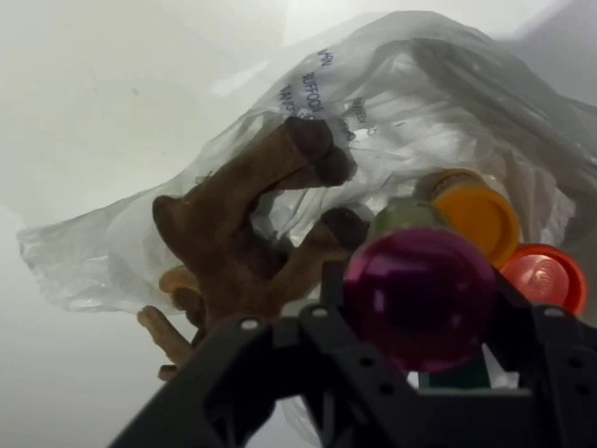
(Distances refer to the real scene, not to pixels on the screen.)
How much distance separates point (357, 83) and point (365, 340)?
12.6 centimetres

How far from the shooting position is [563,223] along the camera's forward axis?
0.277 meters

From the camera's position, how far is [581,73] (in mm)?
244

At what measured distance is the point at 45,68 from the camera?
0.303 m

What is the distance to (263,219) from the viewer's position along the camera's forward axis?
0.998 ft

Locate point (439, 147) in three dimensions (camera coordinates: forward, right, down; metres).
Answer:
(0.269, 0.084, -0.046)

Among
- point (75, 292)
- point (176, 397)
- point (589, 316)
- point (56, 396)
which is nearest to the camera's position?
point (176, 397)

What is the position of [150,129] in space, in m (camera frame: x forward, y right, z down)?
(0.308, -0.097, -0.063)

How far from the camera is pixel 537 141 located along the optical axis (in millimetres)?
227

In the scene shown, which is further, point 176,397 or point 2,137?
point 2,137

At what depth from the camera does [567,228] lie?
0.909 ft

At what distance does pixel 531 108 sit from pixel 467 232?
70 millimetres

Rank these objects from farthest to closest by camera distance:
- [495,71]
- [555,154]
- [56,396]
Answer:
[56,396] → [555,154] → [495,71]

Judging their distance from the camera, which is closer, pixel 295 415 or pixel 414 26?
pixel 414 26

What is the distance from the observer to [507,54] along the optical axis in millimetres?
216

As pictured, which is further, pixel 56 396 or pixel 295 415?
pixel 56 396

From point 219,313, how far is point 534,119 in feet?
0.680

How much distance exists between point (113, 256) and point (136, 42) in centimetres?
14.1

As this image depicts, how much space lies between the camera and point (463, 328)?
5.67 inches

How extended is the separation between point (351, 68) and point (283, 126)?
5.0 cm

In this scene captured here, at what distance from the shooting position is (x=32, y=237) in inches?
11.70

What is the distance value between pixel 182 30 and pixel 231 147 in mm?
83

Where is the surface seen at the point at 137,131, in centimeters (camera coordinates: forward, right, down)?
(31.1, -10.7, -6.1)
